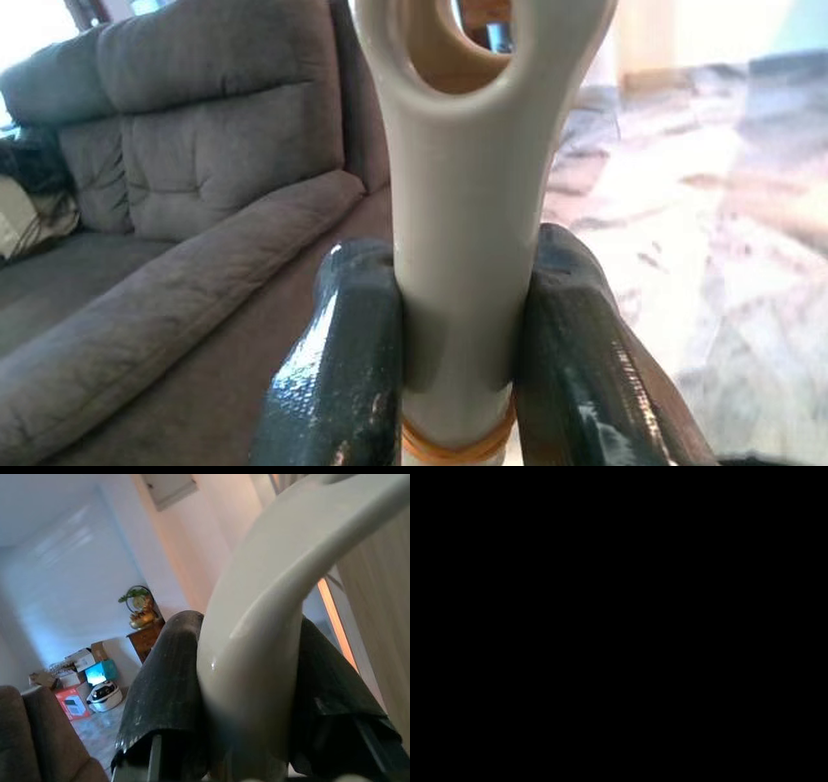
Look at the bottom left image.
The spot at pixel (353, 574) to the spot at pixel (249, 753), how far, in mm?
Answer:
693
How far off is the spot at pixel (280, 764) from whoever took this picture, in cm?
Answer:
6.6
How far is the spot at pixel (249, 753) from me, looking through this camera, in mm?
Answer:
61
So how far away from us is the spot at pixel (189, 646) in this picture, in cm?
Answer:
6.6
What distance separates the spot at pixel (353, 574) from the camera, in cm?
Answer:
65.0
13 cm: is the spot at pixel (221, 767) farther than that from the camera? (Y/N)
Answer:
N
